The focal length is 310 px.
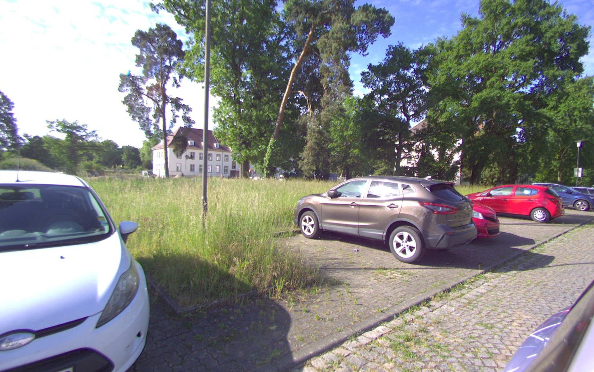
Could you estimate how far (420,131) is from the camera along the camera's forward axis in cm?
3613

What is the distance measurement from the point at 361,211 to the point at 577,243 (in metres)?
6.18

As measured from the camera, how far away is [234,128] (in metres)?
31.9

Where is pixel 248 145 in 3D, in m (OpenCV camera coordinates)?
(-4.91, -3.87, 33.80)

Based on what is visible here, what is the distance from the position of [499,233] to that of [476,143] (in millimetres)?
36424

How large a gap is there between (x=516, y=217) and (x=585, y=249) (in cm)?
658

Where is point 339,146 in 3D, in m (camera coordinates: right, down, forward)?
(8.89, -6.63, 58.69)

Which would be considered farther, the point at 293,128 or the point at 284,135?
the point at 293,128

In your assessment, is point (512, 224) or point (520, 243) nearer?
point (520, 243)

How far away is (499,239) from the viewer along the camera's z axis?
26.5ft

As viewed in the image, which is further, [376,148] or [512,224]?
[376,148]

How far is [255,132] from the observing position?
31657mm

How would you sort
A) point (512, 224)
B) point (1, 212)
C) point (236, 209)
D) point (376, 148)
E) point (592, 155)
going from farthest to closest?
point (592, 155), point (376, 148), point (512, 224), point (236, 209), point (1, 212)

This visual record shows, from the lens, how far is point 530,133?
36.3 meters

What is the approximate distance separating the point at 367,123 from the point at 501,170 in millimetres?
34615

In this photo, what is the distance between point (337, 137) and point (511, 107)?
26.9 metres

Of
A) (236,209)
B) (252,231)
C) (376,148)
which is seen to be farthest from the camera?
(376,148)

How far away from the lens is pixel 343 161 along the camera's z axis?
59.8m

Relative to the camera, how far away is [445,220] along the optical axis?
17.9 ft

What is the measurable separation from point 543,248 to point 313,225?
544 centimetres

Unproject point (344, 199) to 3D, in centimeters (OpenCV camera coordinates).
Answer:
(115, 37, 692)

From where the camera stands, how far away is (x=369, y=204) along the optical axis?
642cm

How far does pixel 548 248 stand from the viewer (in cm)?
736
